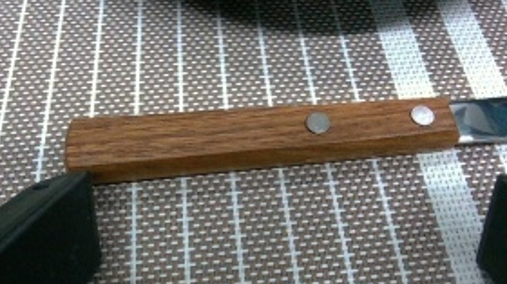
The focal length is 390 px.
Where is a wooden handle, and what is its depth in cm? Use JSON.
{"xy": [131, 149], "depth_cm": 9.5}
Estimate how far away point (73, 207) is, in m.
0.077
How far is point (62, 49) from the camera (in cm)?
12.3
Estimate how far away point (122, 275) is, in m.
0.094
